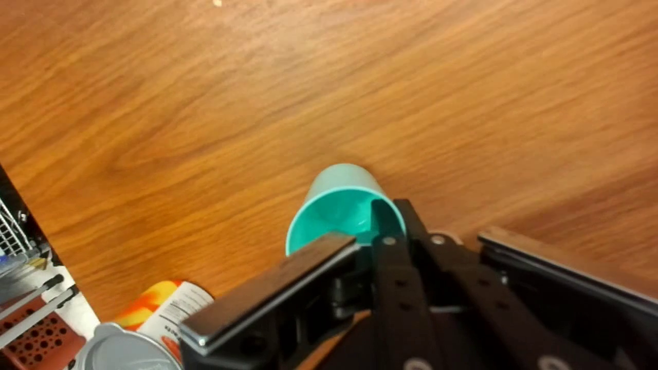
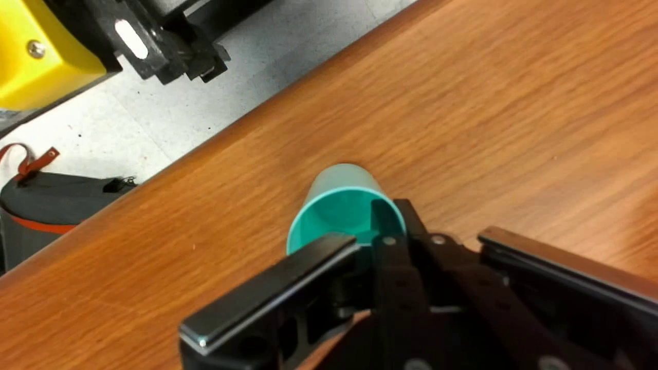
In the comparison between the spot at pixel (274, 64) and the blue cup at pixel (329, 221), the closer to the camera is the blue cup at pixel (329, 221).
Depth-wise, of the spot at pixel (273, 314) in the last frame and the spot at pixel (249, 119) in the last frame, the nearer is the spot at pixel (273, 314) in the last frame.
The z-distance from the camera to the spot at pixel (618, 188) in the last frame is 0.22 metres.
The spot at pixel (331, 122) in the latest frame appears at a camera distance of 0.19 metres.
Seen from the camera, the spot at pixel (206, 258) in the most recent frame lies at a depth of 0.21 metres.
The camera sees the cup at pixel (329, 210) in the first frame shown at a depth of 0.21 metres.
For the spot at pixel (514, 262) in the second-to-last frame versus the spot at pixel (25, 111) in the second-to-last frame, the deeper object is the spot at pixel (25, 111) in the second-to-last frame.
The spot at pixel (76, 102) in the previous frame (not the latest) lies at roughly 0.23 metres from the camera.
